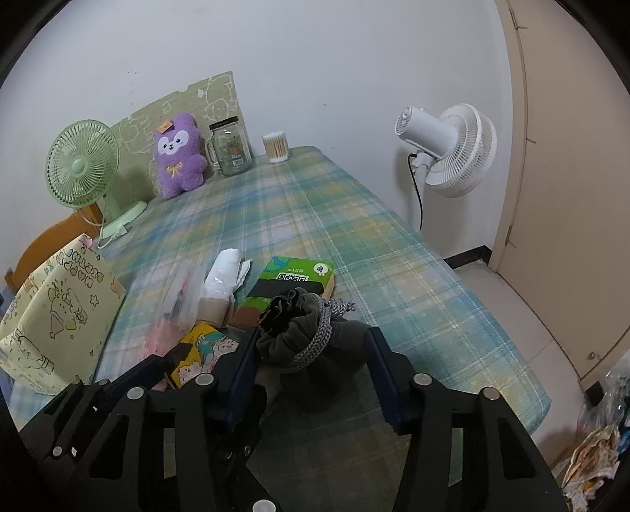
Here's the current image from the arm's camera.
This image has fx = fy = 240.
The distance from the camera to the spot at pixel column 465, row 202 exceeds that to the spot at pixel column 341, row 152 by 8.1 inches.
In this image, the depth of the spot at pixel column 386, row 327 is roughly 6.0 inches.
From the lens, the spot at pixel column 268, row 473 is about 3.7 inches away.
